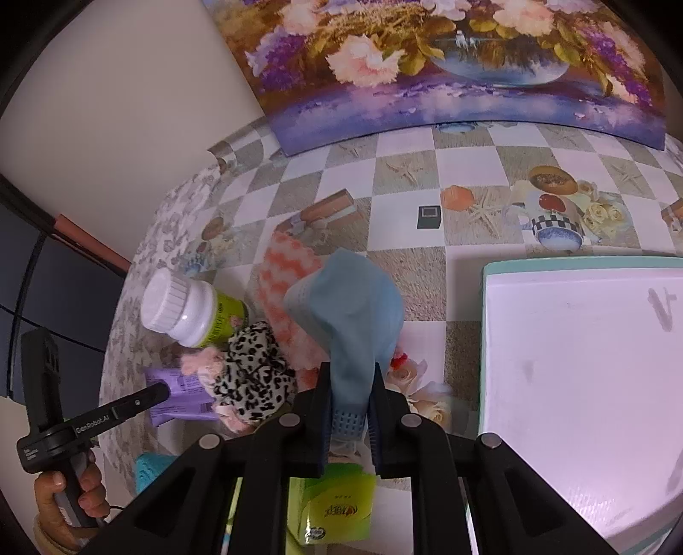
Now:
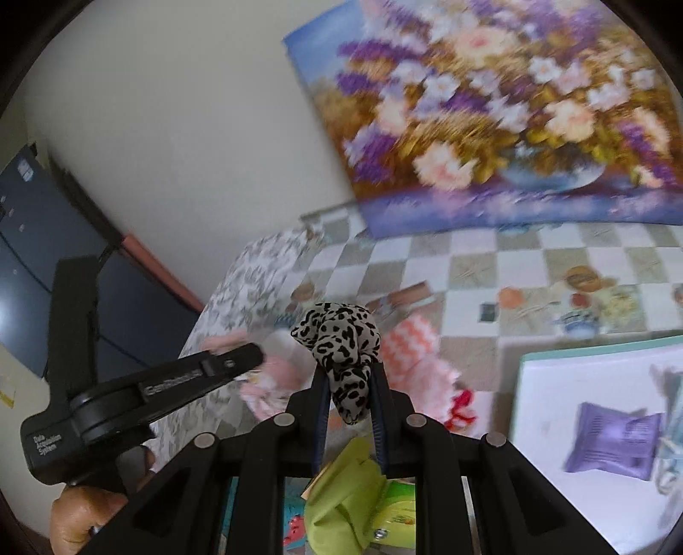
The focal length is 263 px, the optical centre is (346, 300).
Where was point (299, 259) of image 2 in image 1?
[211, 195]
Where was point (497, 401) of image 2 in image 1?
[453, 334]
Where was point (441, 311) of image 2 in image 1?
[366, 220]
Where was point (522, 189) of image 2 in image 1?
[464, 82]
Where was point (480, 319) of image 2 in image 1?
[418, 225]
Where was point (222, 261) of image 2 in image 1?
[147, 219]
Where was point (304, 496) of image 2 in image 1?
hidden
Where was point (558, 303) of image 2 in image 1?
[524, 205]
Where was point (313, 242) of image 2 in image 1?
[226, 174]
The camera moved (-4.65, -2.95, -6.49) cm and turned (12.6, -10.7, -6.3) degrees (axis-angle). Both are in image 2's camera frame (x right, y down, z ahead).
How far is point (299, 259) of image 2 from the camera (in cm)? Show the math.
Same point in image 1: (211, 195)
Lens distortion: too large to triangulate
Depth ~ 53.8 cm
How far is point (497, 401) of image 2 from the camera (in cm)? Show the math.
Same point in image 1: (453, 334)
Lens distortion: too large to triangulate
Depth ~ 20.8 cm
